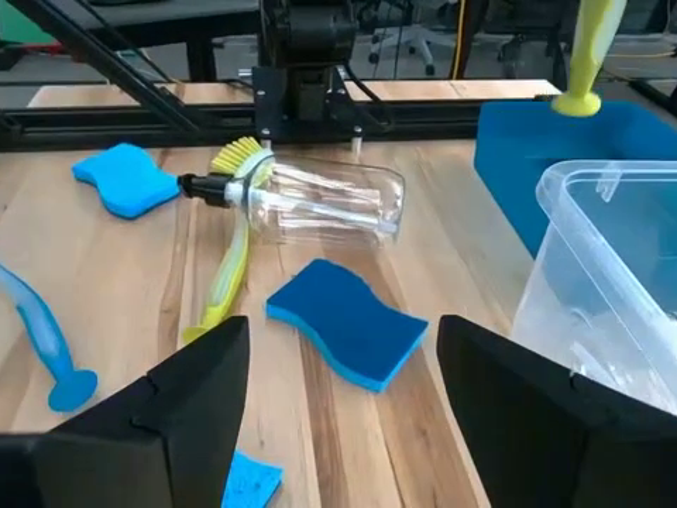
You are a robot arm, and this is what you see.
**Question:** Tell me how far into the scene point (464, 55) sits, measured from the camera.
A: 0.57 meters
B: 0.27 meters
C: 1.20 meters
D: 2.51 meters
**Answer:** D: 2.51 meters

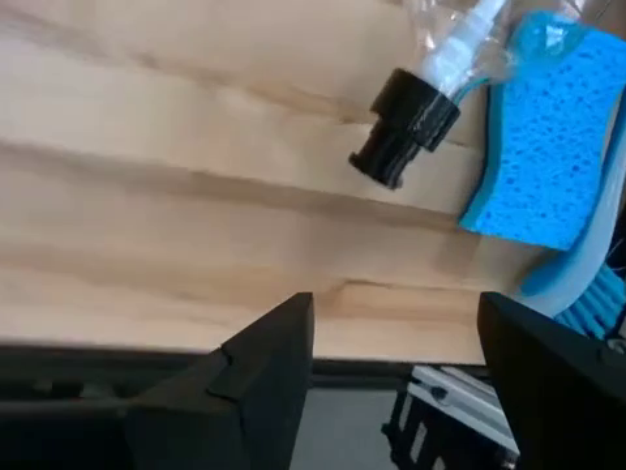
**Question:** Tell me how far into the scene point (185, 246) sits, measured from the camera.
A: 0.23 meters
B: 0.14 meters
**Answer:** A: 0.23 meters

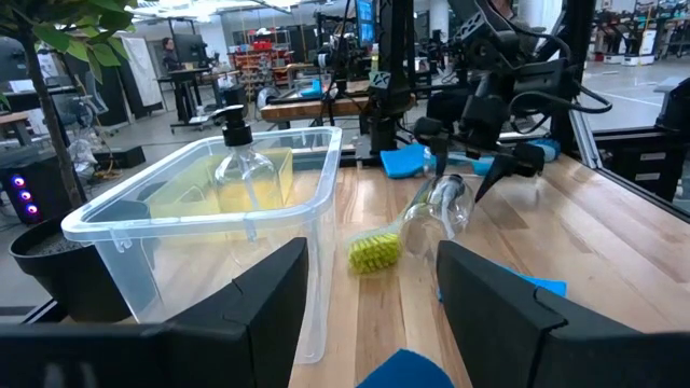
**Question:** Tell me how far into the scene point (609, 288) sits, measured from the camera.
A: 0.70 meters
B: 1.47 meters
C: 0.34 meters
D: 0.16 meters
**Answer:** C: 0.34 meters

